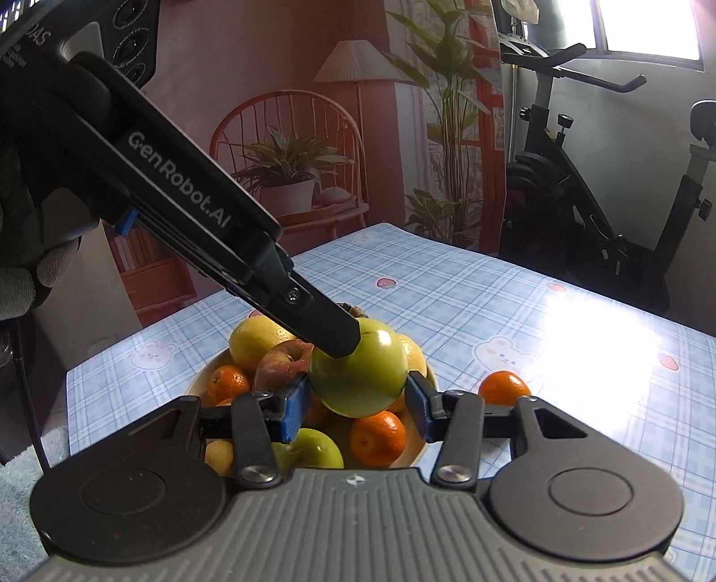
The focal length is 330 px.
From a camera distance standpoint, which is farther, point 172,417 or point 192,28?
point 192,28

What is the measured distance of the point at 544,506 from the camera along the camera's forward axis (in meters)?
0.04

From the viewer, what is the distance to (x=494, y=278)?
1.277 feet

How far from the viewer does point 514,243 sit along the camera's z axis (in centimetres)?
108.9

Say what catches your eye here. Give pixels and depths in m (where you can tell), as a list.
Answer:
- yellow bowl (420, 452)
- green apple (358, 376): 0.120 m

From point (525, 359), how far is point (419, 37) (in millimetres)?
897

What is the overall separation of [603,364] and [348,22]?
0.91 m

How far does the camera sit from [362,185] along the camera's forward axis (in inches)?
34.54

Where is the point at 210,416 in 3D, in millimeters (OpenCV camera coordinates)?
(-39, 34, 83)

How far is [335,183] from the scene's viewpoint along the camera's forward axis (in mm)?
854

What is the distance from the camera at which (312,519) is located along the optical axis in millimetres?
45

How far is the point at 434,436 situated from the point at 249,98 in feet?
2.74

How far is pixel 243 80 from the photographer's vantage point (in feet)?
2.19

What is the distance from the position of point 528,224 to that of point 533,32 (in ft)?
3.33

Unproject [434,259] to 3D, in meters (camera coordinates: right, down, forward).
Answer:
(0.115, -0.047, 0.455)

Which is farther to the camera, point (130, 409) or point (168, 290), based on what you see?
point (168, 290)

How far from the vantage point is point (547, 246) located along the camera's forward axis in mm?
977

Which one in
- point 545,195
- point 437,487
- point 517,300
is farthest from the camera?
point 545,195
